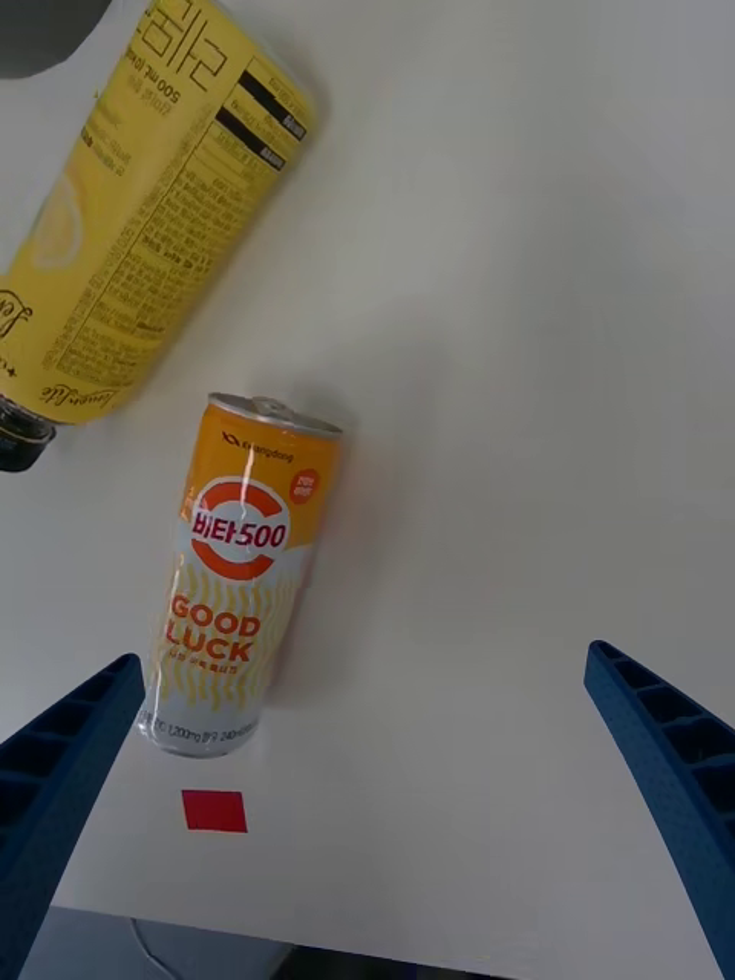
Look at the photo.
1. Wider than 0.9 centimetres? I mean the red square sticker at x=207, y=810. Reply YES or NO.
YES
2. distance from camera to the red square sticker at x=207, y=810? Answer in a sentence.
The range from the camera to the red square sticker at x=207, y=810 is 28.0 centimetres.
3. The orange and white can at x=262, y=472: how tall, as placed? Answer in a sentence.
As it sits, the orange and white can at x=262, y=472 is 5.4 centimetres tall.
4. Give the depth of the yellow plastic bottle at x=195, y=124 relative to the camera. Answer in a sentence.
The yellow plastic bottle at x=195, y=124 appears at a camera distance of 19.8 centimetres.
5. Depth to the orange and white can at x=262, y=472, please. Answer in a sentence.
The depth of the orange and white can at x=262, y=472 is 20.1 centimetres.
